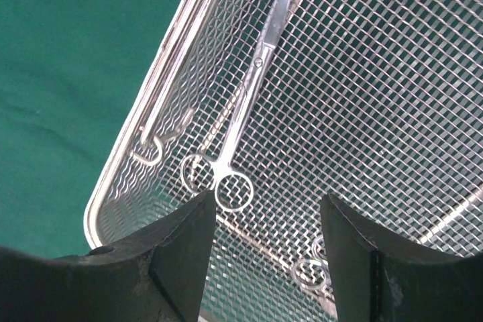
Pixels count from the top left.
* **claw tip to the scissors at 269,37 distance:** 0.09 m
